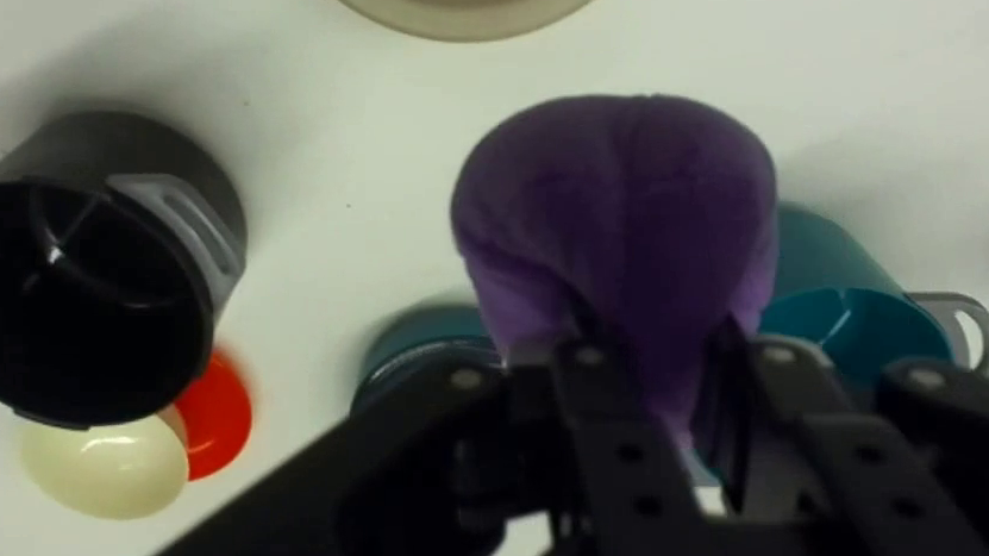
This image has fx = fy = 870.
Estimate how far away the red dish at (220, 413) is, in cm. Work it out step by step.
True size ≈ 3.5 cm
Edge pixels: (182, 420), (252, 406)
Apparent size = √((252 − 182)² + (420 − 406)²) = 71 px
Depth = focal length × true size ÷ apparent size = 870 × 3.5 ÷ 71 = 42.9 cm
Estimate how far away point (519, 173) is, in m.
0.16
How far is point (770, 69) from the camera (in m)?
0.39
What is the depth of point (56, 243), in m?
0.41
